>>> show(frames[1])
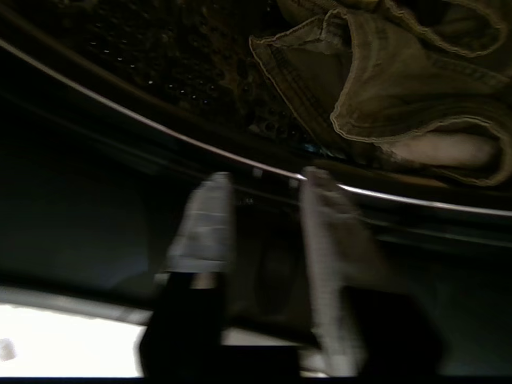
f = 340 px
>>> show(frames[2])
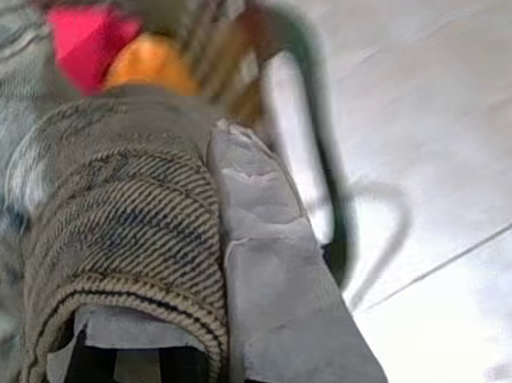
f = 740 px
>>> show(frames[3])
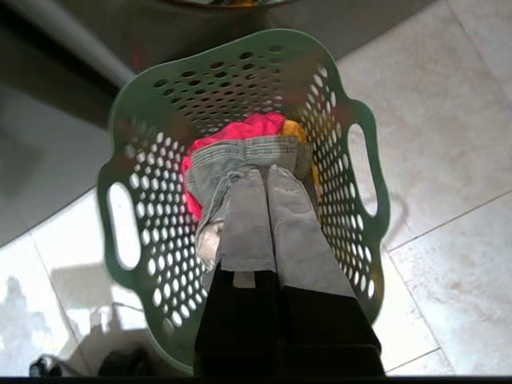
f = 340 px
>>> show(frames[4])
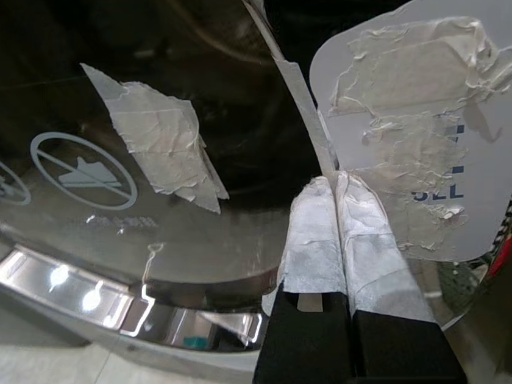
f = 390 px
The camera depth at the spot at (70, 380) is 79.2 centimeters.
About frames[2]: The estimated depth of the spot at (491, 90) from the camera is 76.5 centimeters.
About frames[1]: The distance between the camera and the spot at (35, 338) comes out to 52.0 centimeters.
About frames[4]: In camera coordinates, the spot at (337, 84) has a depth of 16.1 centimeters.
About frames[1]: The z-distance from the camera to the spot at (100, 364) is 52.1 centimeters.
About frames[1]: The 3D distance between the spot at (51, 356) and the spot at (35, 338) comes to 3.8 centimeters.
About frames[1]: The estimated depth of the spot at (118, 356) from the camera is 52.0 centimeters.
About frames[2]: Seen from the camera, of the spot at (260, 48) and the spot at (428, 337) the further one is the spot at (428, 337).
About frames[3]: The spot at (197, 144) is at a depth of 61.4 centimeters.
